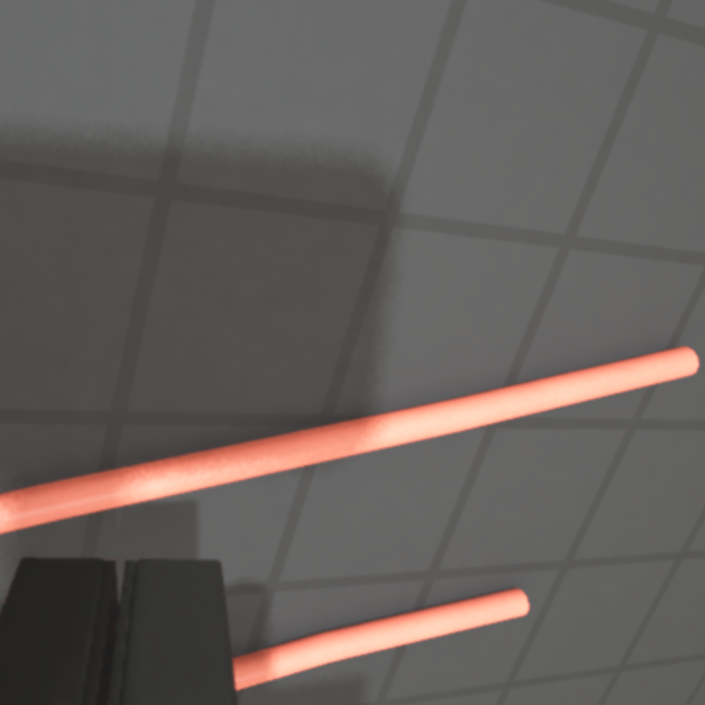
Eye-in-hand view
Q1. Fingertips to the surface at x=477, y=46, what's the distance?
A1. about 8.7 cm

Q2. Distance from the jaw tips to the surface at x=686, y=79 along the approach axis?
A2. about 6.4 cm

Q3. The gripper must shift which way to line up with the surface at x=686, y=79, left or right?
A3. right

